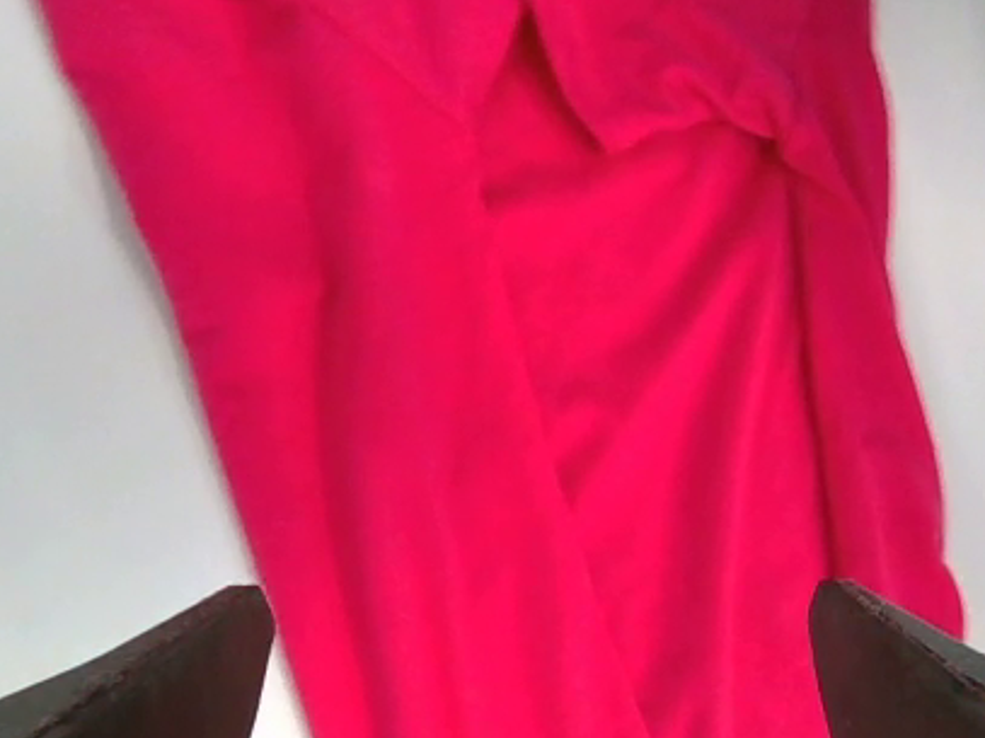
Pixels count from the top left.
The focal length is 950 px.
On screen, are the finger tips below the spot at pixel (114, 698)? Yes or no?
No.
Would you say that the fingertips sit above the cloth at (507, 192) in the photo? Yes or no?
No.
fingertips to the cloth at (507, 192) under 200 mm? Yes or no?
Yes.
